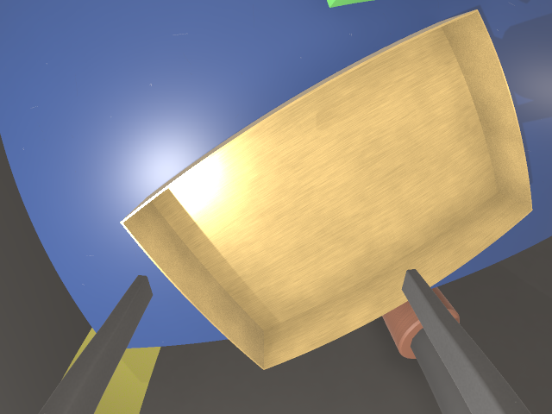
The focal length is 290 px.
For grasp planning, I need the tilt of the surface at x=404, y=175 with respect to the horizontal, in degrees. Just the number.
0

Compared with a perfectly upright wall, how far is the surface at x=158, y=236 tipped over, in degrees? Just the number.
0

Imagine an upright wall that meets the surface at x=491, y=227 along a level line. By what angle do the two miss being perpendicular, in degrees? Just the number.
90

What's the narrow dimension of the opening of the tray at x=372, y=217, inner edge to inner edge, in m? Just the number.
0.19

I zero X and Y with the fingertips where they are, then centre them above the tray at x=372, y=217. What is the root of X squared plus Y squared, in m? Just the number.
0.07

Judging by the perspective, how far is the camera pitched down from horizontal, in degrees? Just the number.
69

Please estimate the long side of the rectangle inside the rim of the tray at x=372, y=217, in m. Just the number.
0.31

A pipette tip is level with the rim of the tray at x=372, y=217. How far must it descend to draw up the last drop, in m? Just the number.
0.05

